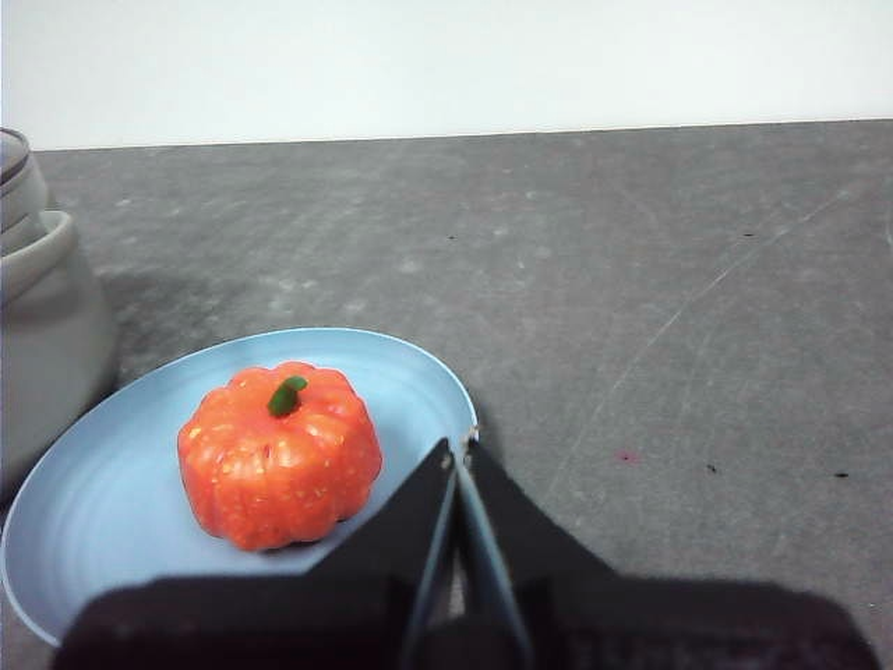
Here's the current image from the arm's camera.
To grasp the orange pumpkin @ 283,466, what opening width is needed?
About 75mm

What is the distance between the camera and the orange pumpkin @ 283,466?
About 233mm

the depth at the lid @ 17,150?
About 309mm

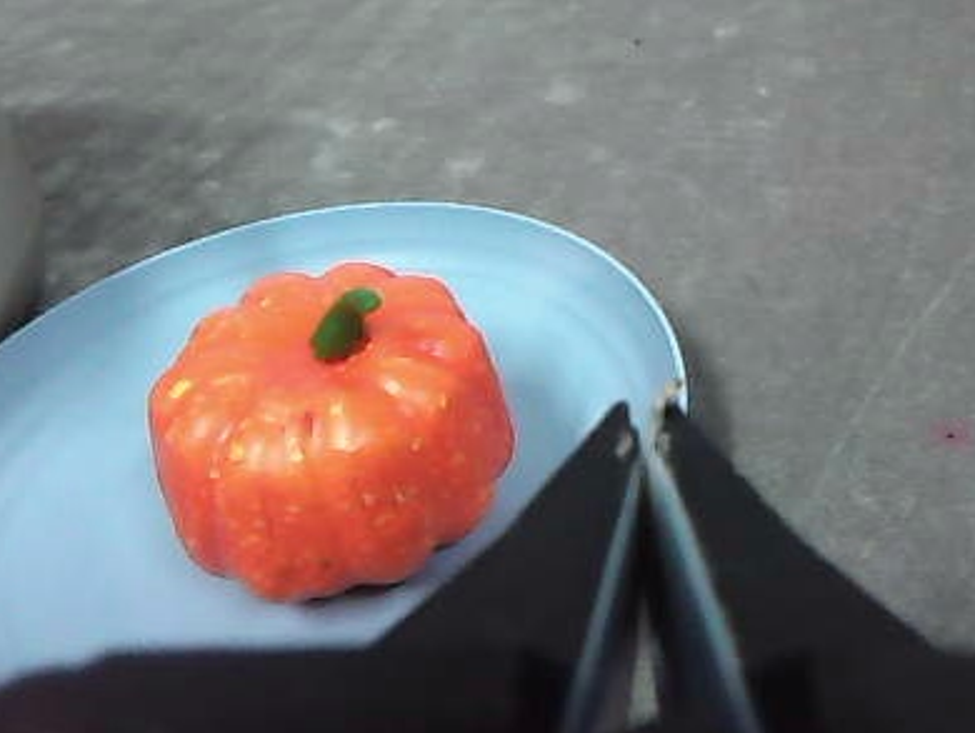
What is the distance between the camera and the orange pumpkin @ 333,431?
About 235mm

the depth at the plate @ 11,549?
About 282mm

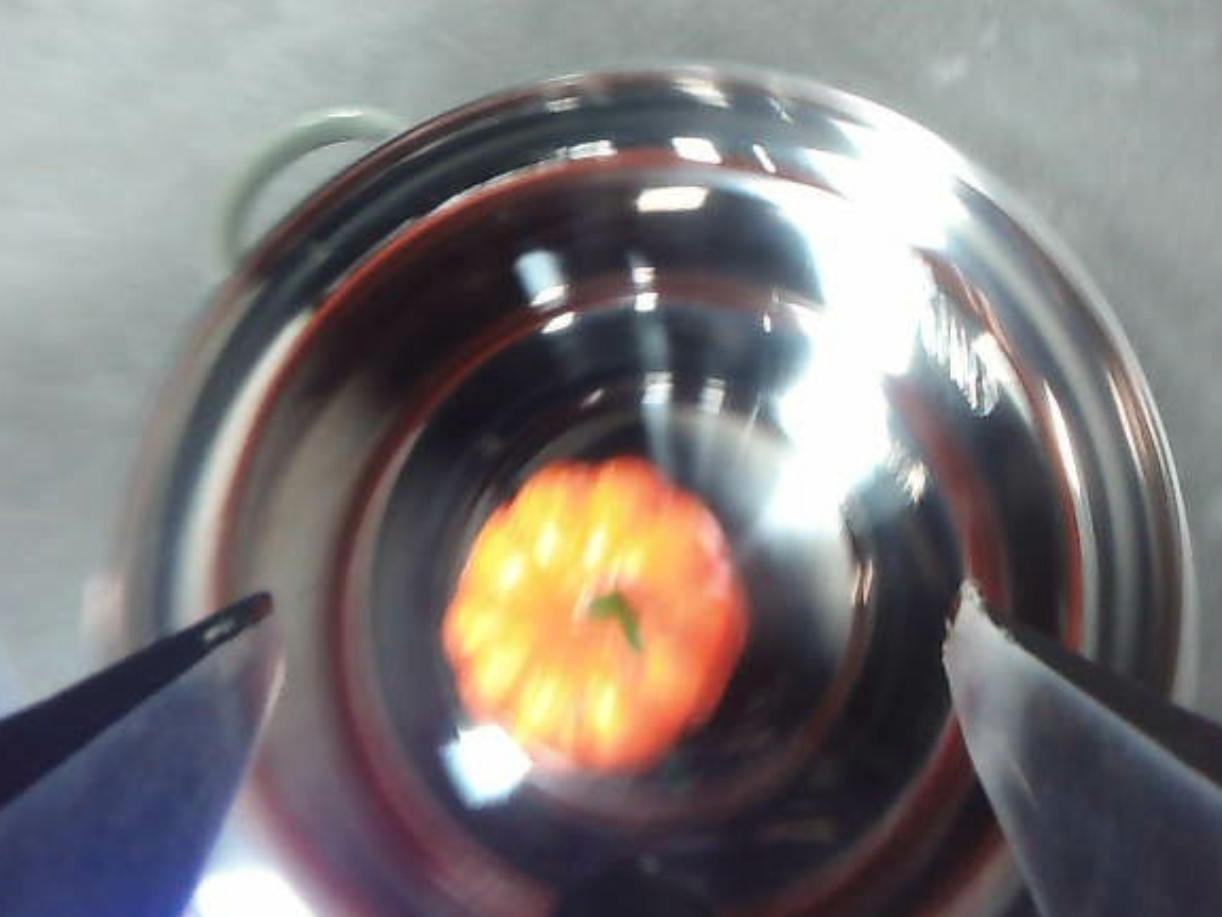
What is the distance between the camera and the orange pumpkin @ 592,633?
About 233mm

